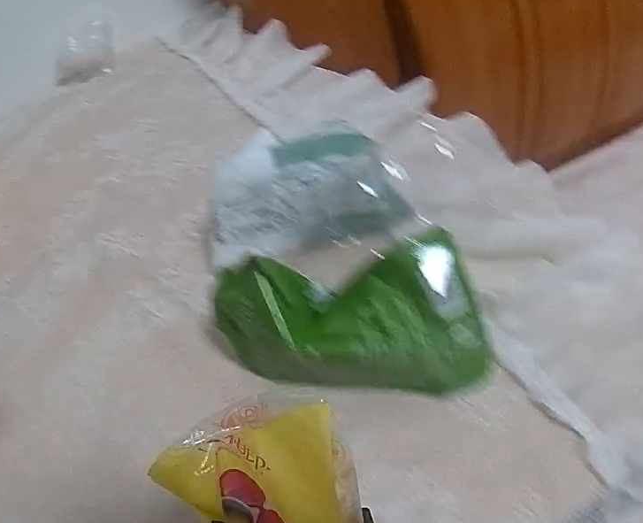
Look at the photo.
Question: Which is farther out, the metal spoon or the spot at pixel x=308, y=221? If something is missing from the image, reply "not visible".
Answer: not visible

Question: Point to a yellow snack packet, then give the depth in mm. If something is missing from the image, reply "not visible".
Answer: x=277, y=516, 90 millimeters

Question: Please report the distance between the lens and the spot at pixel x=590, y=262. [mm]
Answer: 229 millimeters

